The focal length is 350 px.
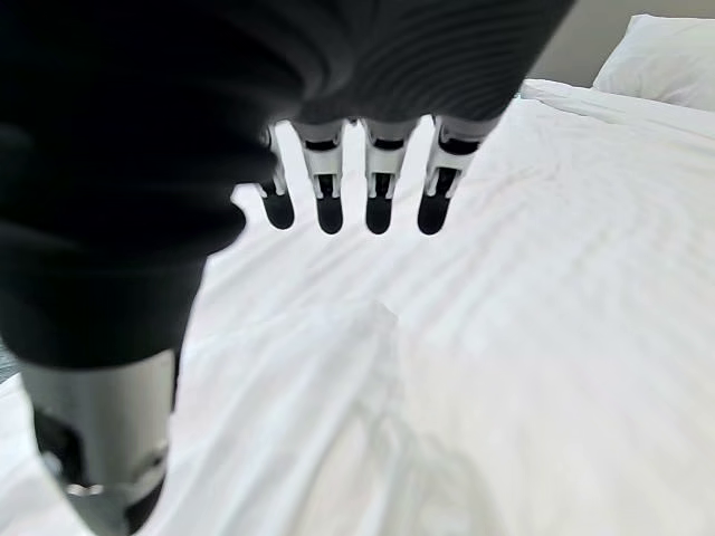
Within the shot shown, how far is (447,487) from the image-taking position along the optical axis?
0.201 m

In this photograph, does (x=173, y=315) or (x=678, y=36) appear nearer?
(x=173, y=315)

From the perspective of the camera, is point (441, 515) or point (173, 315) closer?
point (173, 315)

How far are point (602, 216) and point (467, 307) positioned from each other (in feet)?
0.825

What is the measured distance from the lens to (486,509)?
0.625 feet

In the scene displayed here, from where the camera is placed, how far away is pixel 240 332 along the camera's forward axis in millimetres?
308

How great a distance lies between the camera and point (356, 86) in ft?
0.286

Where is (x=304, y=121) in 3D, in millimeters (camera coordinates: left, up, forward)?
(12, 55, 118)

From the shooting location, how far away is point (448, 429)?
227mm

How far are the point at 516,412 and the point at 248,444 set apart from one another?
0.577 ft

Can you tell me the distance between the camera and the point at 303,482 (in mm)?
209

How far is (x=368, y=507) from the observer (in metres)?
0.196

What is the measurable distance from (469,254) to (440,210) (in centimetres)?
22.8

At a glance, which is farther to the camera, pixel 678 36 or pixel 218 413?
pixel 678 36

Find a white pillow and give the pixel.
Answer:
(670, 56)

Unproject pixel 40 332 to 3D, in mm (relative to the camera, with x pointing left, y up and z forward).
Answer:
(46, -7, 54)

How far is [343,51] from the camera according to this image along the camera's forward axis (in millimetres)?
67
